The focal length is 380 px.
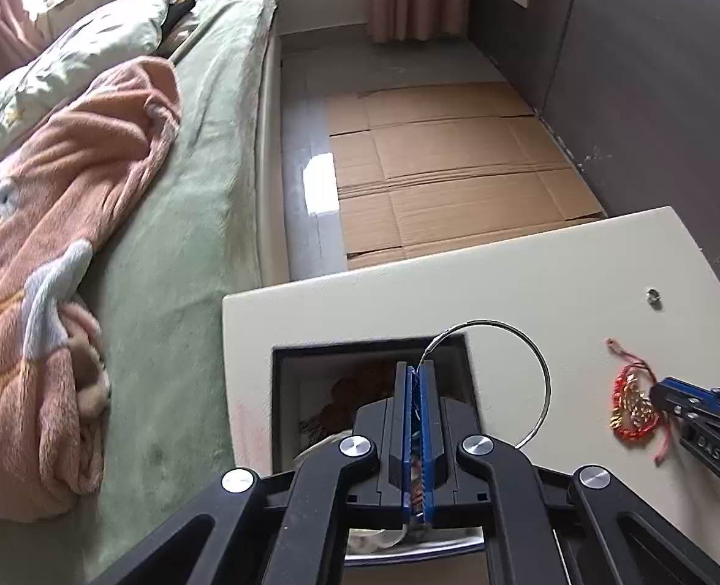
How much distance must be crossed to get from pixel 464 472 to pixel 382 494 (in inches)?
0.72

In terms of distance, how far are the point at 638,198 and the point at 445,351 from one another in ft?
2.734

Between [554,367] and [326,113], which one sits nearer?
[554,367]

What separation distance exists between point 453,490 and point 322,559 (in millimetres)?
32

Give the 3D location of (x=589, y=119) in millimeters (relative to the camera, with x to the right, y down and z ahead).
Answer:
(613, -475, 805)

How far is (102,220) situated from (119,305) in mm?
95

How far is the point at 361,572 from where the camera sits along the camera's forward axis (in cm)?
18.3

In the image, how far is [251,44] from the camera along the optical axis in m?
0.603

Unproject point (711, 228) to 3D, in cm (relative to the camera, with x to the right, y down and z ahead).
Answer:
(68.4, -12.1, 49.1)

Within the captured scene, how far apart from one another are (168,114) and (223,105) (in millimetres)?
89

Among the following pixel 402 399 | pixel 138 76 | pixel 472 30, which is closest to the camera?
pixel 402 399

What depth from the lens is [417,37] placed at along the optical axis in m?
1.291

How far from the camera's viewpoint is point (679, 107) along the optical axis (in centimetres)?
48.4

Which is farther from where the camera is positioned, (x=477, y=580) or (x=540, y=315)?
(x=540, y=315)

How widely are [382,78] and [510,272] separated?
4.038ft

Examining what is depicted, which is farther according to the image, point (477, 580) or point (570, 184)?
point (570, 184)

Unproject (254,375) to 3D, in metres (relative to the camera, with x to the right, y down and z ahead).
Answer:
(-0.074, 0.057, 0.252)

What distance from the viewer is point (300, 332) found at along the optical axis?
0.266 m

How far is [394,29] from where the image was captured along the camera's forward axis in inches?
49.52

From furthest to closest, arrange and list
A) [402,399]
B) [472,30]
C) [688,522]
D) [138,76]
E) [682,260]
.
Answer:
[472,30]
[138,76]
[682,260]
[688,522]
[402,399]

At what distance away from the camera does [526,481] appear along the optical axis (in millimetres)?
63

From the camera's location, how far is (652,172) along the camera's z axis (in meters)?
0.629

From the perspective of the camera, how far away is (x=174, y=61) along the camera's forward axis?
0.535 m
